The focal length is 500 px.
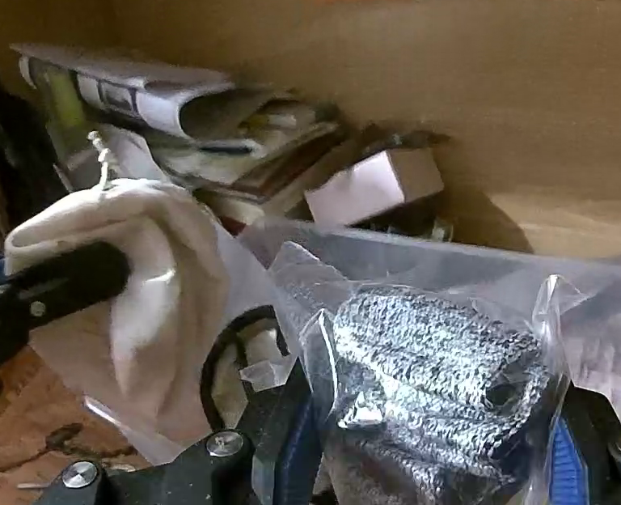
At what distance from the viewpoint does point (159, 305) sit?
0.170 metres

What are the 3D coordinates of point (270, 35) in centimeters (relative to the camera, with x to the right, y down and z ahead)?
(-3.9, -17.5, 38.1)

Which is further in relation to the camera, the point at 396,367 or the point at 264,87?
the point at 264,87

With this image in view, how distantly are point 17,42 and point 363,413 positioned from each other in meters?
0.472

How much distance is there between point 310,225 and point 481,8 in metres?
0.177

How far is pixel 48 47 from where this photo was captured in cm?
36.6

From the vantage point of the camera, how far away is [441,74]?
0.318m

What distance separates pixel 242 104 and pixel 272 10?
0.082 meters

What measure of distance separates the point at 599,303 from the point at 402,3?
0.232 metres

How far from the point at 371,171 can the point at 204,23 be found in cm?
23.1

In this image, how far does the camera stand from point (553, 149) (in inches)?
11.80

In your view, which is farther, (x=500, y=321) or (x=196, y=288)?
(x=196, y=288)

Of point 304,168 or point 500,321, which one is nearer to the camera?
point 500,321

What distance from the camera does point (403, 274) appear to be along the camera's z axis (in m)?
0.302

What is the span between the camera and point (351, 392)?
0.108 m

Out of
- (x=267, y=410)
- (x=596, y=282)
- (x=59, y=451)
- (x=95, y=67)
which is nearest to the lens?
(x=267, y=410)

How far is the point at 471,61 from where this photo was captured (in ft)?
0.988

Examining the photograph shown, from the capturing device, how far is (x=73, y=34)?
1.449ft

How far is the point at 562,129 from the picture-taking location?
0.946 ft

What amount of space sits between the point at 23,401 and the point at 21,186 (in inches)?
6.71

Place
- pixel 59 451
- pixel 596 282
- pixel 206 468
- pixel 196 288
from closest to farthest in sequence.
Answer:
pixel 206 468 → pixel 196 288 → pixel 596 282 → pixel 59 451

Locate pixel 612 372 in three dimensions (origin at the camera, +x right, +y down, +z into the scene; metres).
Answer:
(0.168, 0.072, 0.240)

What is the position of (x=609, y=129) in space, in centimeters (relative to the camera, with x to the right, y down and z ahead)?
(18.7, -7.9, 26.9)
